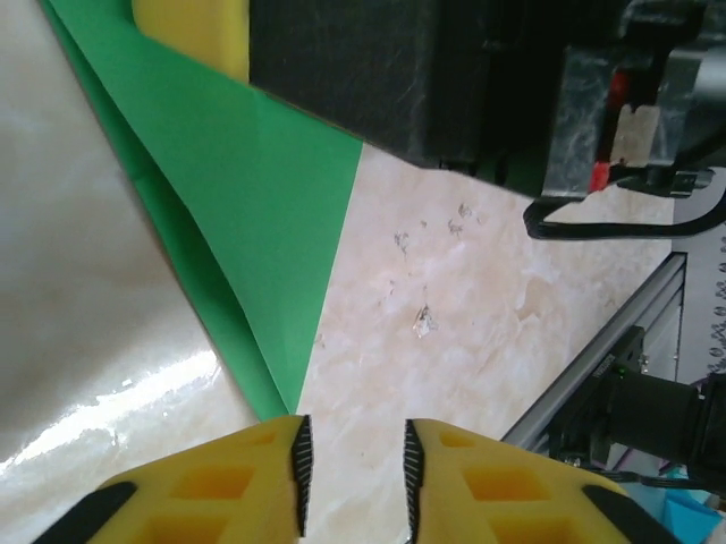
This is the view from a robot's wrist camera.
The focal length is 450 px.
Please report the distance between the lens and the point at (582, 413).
34.0 centimeters.
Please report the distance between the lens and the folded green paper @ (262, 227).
13.7 centimeters.
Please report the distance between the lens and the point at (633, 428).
34.8 centimeters.
